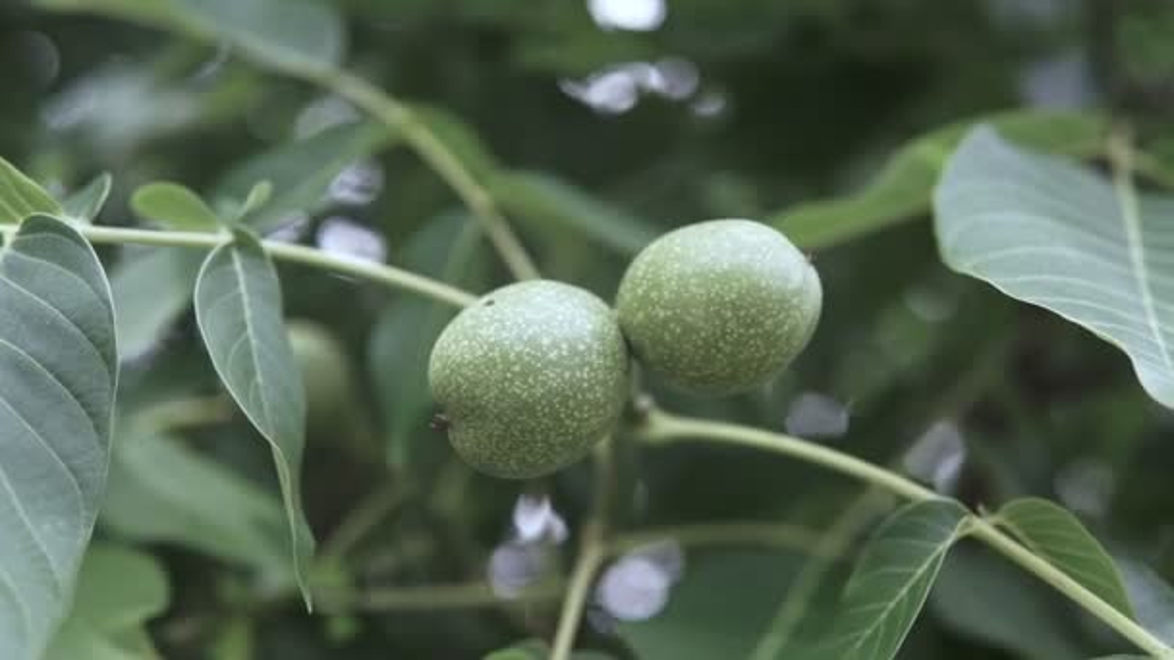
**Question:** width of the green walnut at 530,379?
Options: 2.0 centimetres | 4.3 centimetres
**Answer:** 4.3 centimetres

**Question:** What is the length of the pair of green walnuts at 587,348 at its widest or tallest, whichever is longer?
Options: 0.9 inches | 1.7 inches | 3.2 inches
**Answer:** 3.2 inches

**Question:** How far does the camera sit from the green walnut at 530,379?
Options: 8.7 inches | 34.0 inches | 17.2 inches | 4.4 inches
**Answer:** 17.2 inches

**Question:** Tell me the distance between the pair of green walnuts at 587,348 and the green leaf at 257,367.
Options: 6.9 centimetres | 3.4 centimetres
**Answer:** 6.9 centimetres

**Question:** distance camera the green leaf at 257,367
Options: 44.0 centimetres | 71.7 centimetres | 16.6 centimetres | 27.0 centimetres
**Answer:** 44.0 centimetres

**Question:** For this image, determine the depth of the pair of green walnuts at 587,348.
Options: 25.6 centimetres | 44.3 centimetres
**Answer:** 44.3 centimetres

